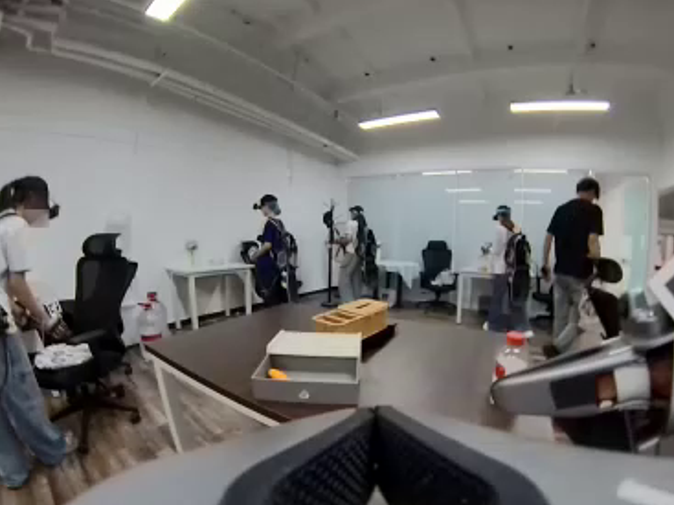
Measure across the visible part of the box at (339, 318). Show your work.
Actual span ≈ 26.6 cm
Edge pixels: (314, 318), (386, 318)
Span in the image = 386 - 314 = 72 px
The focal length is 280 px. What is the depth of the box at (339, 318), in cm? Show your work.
Depth = focal length × actual span / span in the image = 280 × 26.6 / 72 = 103.4 cm
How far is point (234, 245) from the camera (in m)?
3.462
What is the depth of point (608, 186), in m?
3.067
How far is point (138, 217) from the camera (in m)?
2.409
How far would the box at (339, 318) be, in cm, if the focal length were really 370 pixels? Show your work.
Depth = focal length × actual span / span in the image = 370 × 26.6 / 72 = 136.7 cm
